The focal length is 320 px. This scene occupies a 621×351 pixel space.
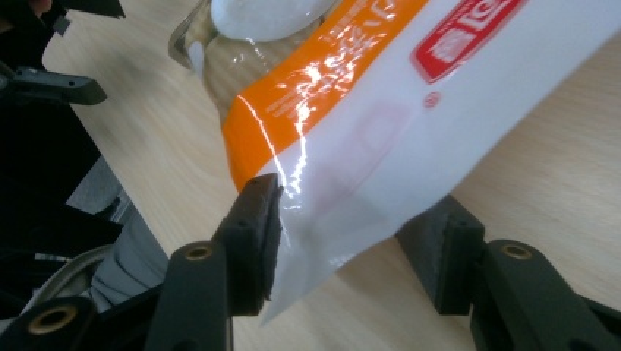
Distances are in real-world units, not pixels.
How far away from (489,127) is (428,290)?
1.75 inches

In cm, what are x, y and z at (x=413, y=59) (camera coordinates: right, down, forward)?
(3.4, -3.8, 10.3)

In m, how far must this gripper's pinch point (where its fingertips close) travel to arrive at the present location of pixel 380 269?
0.03

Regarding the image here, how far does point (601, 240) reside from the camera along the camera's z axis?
0.291 feet

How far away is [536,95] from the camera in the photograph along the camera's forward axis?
0.07 m

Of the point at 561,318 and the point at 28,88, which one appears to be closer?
the point at 561,318

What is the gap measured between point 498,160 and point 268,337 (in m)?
0.11

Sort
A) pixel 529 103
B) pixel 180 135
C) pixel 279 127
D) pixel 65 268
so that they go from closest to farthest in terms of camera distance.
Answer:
pixel 529 103, pixel 279 127, pixel 180 135, pixel 65 268

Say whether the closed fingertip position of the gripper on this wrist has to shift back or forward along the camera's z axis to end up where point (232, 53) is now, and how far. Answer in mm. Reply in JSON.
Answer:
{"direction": "forward", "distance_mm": 40}

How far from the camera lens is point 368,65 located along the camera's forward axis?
116mm

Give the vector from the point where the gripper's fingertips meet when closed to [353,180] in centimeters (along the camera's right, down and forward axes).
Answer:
(0.6, -0.5, -0.7)

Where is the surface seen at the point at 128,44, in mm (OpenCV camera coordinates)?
(-165, -119, 286)

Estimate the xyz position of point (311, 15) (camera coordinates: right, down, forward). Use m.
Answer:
(0.001, -0.072, 0.142)

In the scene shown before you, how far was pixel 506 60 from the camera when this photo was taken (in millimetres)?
83

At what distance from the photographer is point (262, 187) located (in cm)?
9.0

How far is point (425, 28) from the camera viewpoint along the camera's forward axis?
105 millimetres

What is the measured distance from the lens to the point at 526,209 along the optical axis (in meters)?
0.10

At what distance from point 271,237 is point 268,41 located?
0.10 m

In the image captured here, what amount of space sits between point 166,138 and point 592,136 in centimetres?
21.5

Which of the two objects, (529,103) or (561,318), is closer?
(561,318)

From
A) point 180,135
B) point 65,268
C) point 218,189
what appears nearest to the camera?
point 218,189

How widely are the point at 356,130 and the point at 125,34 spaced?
291 millimetres

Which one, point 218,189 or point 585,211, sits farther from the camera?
point 218,189

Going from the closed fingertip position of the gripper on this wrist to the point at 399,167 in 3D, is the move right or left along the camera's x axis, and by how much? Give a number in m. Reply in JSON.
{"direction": "right", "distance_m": 0.018}

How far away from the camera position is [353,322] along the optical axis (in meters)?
0.12

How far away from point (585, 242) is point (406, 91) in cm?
6.7

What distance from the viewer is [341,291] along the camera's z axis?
121 millimetres
